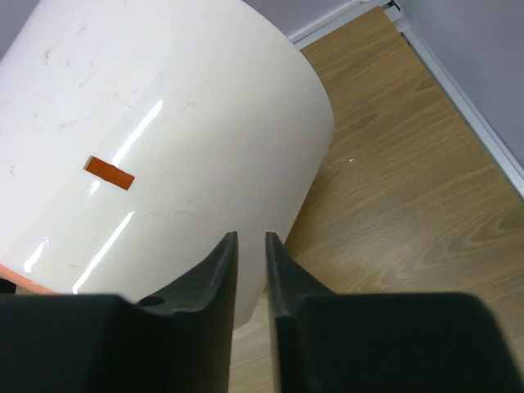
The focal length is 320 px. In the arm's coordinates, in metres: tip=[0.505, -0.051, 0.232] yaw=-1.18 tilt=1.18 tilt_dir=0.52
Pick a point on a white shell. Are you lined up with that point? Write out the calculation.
White shell: pixel (164, 147)
Going straight down, the gripper lands at: (317, 270)
Offset right in the picture ≈ -0.033 m
Offset up in the picture ≈ 0.041 m
Picture right, in the arm's axes = (cos(yaw), sin(yaw)) = (cos(-1.18), sin(-1.18)) = (0.381, -0.925)
Picture up, in the arm's axes = (-sin(yaw), cos(yaw)) = (0.925, 0.381)
Move = offset right × picture right + offset up × picture up = -0.033 × (0.381, -0.925) + 0.041 × (0.925, 0.381) = (0.025, 0.046) m
Target = tip + move = (0.505, -0.051) + (0.025, 0.046) = (0.530, -0.005) m
Length of the move = √(0.025² + 0.046²) = 0.052 m
Lined up (within 0.02 m)? 0.052 ≥ 0.02, so no
